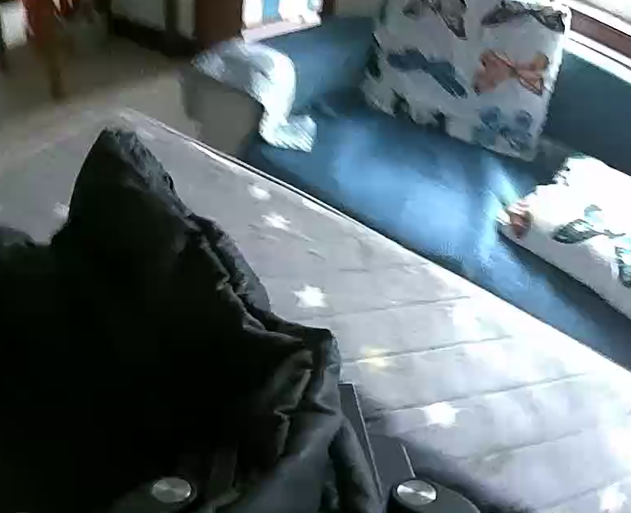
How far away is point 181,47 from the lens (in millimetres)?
2462

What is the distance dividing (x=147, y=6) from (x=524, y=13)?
2.061 meters

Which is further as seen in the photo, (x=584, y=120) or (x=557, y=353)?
(x=584, y=120)

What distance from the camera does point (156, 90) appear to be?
2178 mm

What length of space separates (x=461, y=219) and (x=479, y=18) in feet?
2.414

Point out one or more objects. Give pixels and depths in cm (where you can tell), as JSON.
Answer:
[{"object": "mattress", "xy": [488, 375], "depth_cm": 35.1}, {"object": "blue sofa", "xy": [416, 181]}]

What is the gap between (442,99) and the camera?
150.4cm

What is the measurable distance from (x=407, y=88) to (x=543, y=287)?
35.38 inches

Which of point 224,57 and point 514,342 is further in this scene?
point 224,57

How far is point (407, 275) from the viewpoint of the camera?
0.418 metres

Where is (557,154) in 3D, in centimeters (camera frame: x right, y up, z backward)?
(77.6, 32.5, -142.4)

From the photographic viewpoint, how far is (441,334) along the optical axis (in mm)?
373

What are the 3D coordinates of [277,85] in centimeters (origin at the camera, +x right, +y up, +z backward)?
(-8.8, 40.5, -112.1)

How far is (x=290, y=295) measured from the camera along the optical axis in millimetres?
377

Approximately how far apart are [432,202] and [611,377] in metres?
0.772

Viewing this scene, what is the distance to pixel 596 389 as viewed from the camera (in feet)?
1.161

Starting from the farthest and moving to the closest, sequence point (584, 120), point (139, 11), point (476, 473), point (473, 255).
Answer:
1. point (139, 11)
2. point (584, 120)
3. point (473, 255)
4. point (476, 473)

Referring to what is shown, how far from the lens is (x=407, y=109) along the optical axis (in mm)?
1563
